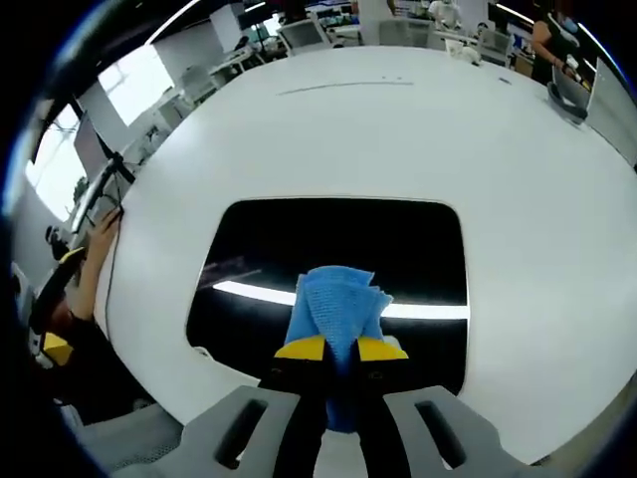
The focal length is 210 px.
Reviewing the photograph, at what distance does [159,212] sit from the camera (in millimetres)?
257

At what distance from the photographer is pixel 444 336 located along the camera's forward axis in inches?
4.49

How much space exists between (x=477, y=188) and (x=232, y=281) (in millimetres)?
246

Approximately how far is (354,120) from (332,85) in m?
0.19

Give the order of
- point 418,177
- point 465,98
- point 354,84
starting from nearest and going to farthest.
point 418,177 < point 465,98 < point 354,84

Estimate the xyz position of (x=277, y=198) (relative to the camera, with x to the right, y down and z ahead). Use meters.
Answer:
(-0.053, -0.045, 0.198)

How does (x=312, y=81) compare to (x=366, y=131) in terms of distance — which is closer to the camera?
(x=366, y=131)

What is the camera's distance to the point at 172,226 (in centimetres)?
22.8

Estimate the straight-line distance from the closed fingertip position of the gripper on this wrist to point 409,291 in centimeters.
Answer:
4.9

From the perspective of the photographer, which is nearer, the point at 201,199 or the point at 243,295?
the point at 243,295

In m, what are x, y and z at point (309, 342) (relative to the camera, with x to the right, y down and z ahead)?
(-0.011, 0.047, 0.094)

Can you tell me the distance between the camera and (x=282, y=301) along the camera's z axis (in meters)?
0.15

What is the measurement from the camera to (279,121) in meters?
0.29

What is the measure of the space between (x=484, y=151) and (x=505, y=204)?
8.4 centimetres

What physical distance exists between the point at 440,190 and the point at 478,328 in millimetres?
125

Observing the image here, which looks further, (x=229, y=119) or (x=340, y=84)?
(x=229, y=119)

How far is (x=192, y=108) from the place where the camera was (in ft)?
7.03

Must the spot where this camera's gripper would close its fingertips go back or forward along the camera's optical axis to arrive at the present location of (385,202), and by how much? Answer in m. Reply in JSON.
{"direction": "forward", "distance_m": 0.045}

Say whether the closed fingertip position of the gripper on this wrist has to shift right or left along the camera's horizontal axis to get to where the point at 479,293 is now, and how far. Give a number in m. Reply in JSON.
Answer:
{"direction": "right", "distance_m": 0.099}

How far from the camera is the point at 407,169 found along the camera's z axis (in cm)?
19.2

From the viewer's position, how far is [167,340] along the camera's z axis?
151 millimetres

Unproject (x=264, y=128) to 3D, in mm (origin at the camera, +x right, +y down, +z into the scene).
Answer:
(-109, -187, 293)

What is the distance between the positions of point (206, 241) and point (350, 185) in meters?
0.16

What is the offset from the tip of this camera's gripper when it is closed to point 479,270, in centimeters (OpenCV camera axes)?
(10.4, -3.5, 0.5)

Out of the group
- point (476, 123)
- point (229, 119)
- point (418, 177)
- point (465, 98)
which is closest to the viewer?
point (418, 177)

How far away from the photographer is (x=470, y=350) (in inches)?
4.23

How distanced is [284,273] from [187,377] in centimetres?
14.3
